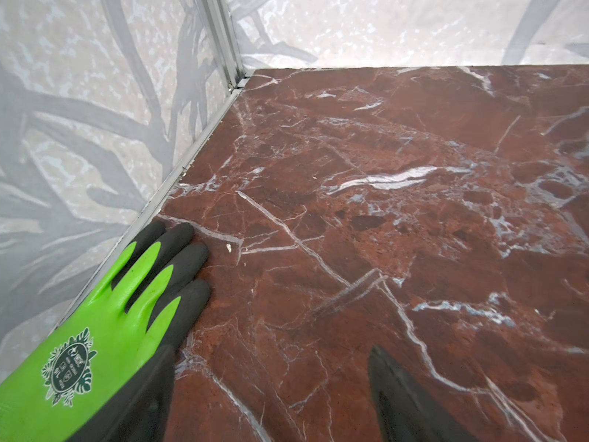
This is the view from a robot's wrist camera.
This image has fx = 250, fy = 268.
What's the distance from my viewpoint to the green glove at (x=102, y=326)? Roughly 16.9 centimetres from the viewpoint.
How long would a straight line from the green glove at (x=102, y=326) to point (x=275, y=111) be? 28.2 centimetres
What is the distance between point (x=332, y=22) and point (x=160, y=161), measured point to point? That's roughly 30.3 centimetres.
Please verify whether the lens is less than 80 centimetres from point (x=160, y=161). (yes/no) Yes.
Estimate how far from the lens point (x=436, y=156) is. 24.6 centimetres.
